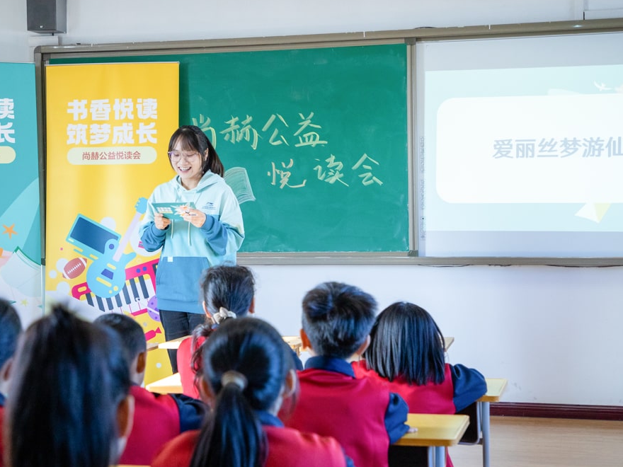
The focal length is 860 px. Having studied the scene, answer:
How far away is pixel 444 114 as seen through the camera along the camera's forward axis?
16.4ft

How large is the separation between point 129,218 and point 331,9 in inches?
69.2

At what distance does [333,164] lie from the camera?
512 cm

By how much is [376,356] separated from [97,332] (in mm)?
1558

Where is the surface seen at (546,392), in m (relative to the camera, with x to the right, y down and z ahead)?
(1.33, 0.91, 4.98)

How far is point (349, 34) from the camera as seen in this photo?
507 cm

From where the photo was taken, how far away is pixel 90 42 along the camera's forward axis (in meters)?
5.43

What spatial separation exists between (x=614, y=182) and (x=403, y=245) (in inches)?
47.5

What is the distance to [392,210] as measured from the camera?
16.6 feet

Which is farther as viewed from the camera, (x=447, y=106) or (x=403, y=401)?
(x=447, y=106)

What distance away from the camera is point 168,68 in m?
5.24

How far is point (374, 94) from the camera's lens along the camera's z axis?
5.07m

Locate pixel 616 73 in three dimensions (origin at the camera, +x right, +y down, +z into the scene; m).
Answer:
(1.67, -0.88, 4.81)

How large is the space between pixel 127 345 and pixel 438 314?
3244mm

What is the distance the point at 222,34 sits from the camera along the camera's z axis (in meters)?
5.28

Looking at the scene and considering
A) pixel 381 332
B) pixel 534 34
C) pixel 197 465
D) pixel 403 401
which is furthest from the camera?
pixel 534 34

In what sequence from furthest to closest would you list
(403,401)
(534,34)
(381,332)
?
(534,34) → (381,332) → (403,401)

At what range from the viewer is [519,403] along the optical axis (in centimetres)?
501

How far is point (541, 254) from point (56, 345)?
165 inches

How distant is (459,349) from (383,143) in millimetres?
1286

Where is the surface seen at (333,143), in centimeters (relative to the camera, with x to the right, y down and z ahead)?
(13, -53, 511)
